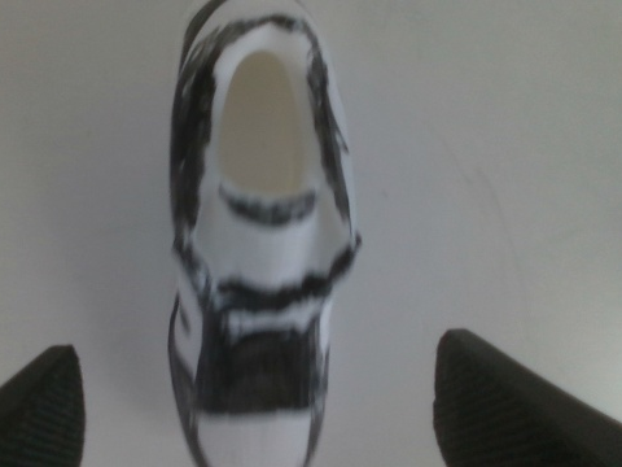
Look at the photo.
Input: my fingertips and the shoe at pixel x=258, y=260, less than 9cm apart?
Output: yes
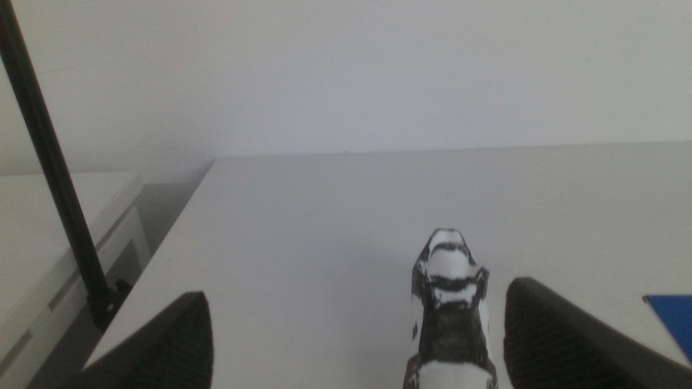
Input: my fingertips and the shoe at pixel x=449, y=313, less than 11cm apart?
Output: no
